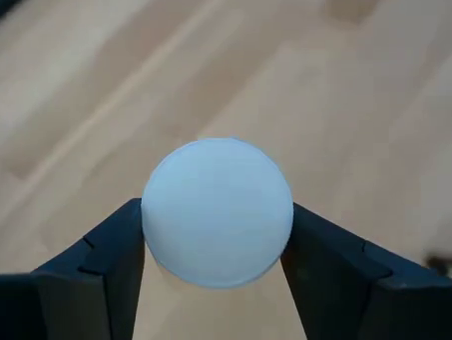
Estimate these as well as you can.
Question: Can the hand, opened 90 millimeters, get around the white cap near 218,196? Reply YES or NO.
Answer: YES.

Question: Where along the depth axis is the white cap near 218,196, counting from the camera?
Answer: I'd say 95 millimeters.

